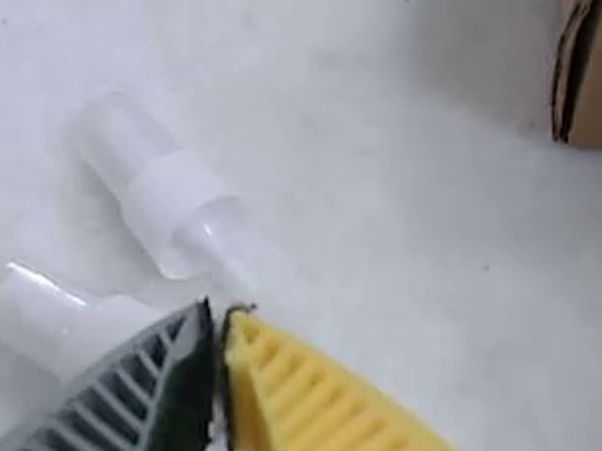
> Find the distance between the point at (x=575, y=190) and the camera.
The camera is 19.4 centimeters from the point at (x=575, y=190).
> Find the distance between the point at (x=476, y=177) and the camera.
The camera is 19.8 centimeters from the point at (x=476, y=177).
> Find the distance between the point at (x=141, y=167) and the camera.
The camera is 20.1 centimeters from the point at (x=141, y=167).
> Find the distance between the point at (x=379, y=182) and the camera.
The camera is 20.1 centimeters from the point at (x=379, y=182).
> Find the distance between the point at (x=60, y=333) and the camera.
The camera is 19.0 centimeters from the point at (x=60, y=333).
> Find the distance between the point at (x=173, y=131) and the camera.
The camera is 21.5 centimeters from the point at (x=173, y=131).
